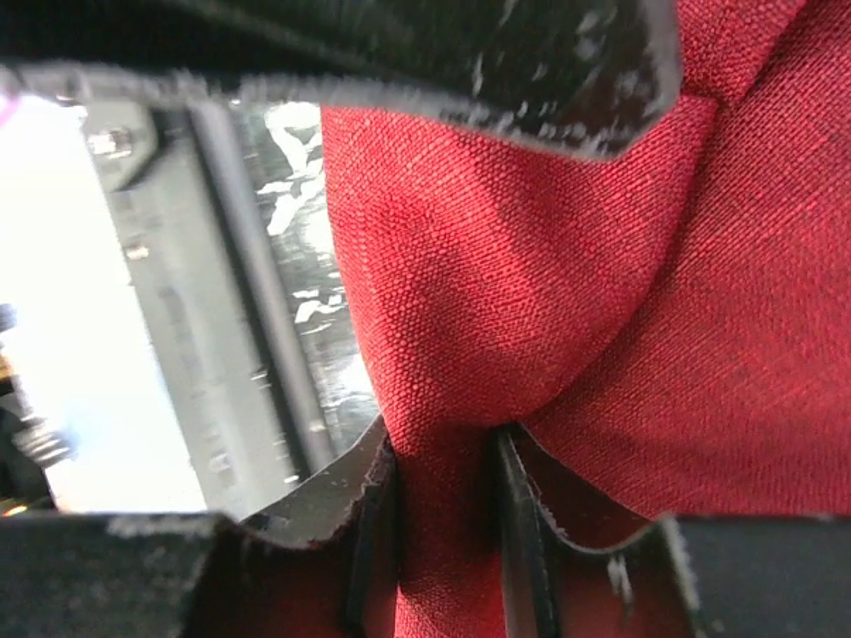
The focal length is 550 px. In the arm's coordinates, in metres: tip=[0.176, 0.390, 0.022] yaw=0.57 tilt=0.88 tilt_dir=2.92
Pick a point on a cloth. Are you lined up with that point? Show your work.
Cloth: pixel (682, 307)
Spot straight below the gripper: (480, 402)
Error right in the image ≈ 0.056 m
Error up in the image ≈ 0.037 m
Image right, in the arm's axes = (cos(yaw), sin(yaw)) = (cos(0.57), sin(0.57)) = (0.842, 0.540)
Image up, in the arm's axes = (-sin(yaw), cos(yaw)) = (-0.540, 0.842)
Move = error right × image right + error up × image up = 0.056 × (0.842, 0.540) + 0.037 × (-0.540, 0.842) = (0.027, 0.061) m
New position = tip + move = (0.176, 0.390) + (0.027, 0.061) = (0.203, 0.451) m
Distance to move = √(0.027² + 0.061²) = 0.067 m
Lined up (within 0.02 m)? 0.067 ≥ 0.02, so no
